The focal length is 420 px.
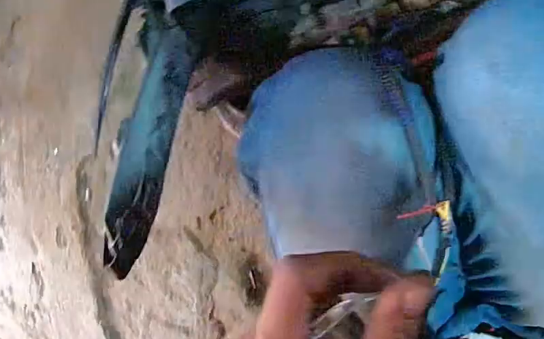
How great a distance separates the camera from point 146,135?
23.1 centimetres

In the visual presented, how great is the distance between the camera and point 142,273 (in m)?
0.866

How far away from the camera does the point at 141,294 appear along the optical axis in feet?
2.906

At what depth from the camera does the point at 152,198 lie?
0.231m

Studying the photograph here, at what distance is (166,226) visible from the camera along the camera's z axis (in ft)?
2.650

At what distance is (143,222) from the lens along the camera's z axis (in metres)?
0.233
